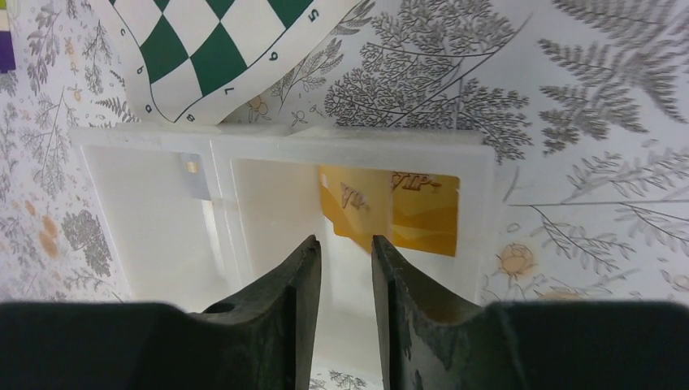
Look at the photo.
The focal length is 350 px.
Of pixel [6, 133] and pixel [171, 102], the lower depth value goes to pixel [171, 102].
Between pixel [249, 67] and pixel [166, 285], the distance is 7.0 in.
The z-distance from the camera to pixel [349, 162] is 5.3 in.
